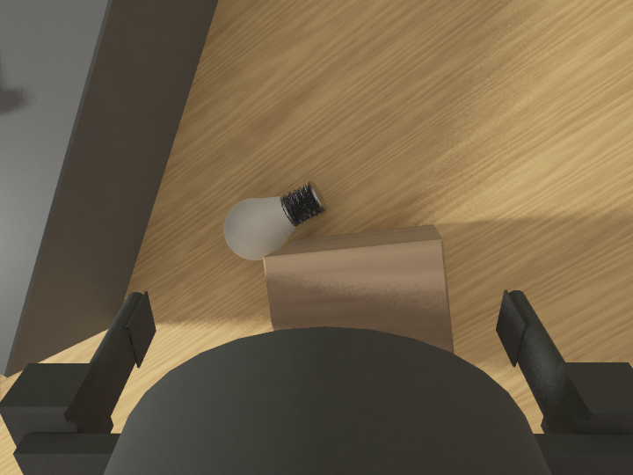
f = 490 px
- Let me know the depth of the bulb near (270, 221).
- I'd estimate 18.7 centimetres.
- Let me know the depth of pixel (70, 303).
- I'd estimate 18.6 centimetres.
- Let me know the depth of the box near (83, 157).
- I'd estimate 16.0 centimetres.
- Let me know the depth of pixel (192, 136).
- I'd estimate 21.3 centimetres.
